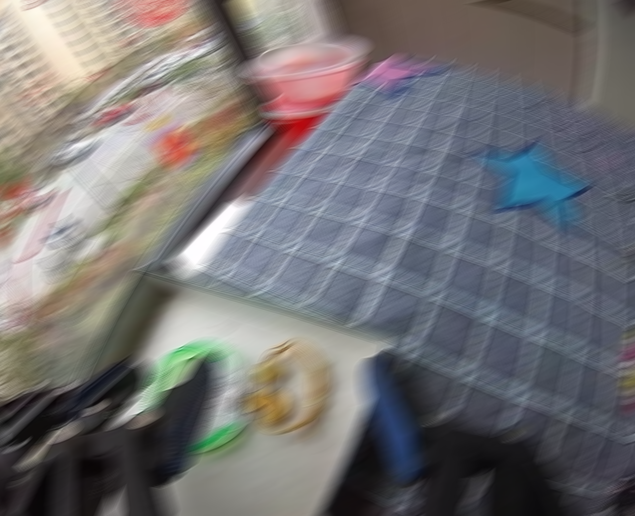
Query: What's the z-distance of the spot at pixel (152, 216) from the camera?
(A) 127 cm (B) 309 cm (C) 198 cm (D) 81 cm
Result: (D)
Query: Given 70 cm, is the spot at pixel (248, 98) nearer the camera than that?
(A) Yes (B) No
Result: (B)
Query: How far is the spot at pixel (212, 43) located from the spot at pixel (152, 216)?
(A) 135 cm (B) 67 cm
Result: (B)
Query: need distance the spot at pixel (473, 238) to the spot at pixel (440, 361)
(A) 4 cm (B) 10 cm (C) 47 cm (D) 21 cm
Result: (B)
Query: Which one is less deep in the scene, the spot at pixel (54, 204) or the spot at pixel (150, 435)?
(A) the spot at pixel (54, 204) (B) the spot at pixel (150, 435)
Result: (B)
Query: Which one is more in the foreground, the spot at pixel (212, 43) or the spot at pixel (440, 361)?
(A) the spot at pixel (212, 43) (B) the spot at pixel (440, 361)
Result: (B)
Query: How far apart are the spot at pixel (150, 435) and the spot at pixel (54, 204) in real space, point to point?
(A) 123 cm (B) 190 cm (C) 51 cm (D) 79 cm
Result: (D)
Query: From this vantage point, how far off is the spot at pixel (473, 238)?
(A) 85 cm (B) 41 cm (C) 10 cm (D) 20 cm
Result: (D)
